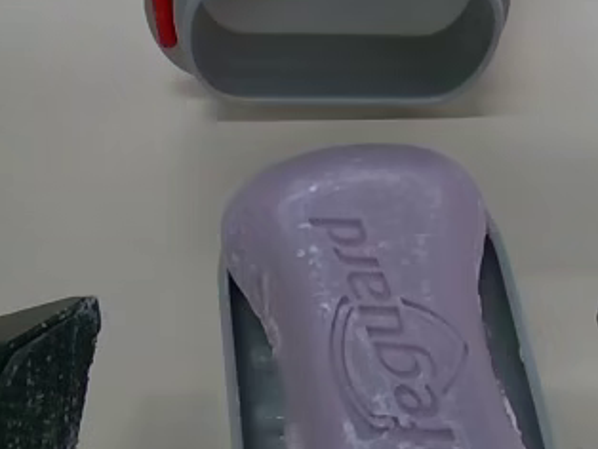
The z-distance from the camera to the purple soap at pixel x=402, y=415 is 10.5 centimetres.
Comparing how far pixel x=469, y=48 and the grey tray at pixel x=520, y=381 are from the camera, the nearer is the grey tray at pixel x=520, y=381.
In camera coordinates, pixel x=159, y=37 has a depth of 15.7 centimetres.
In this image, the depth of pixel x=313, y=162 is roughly 13.5 centimetres.
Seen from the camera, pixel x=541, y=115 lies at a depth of 17.3 centimetres.
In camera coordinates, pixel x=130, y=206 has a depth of 16.2 centimetres.
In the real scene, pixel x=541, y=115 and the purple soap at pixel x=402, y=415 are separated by 9.5 centimetres, point to point.
